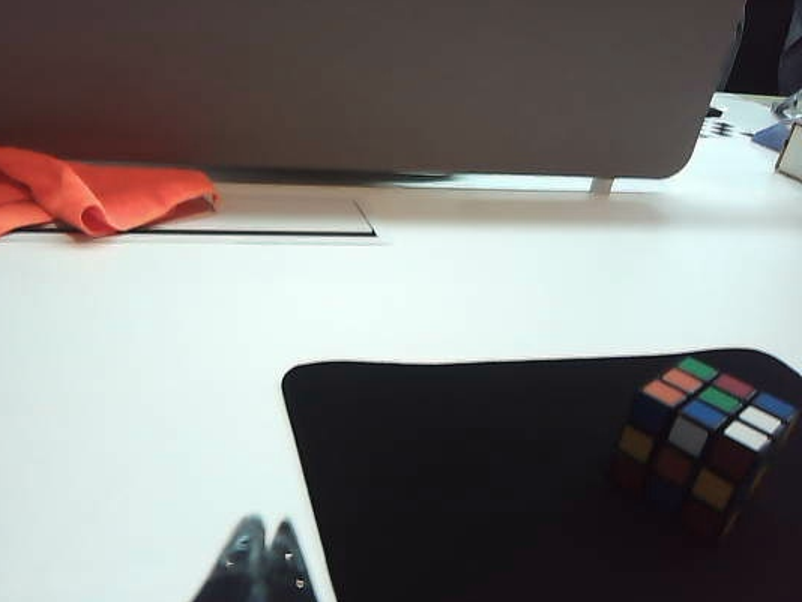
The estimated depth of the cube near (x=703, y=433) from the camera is 32 centimeters.
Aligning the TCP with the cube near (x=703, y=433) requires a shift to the right.
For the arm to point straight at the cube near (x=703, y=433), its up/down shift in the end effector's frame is 14 centimeters down.
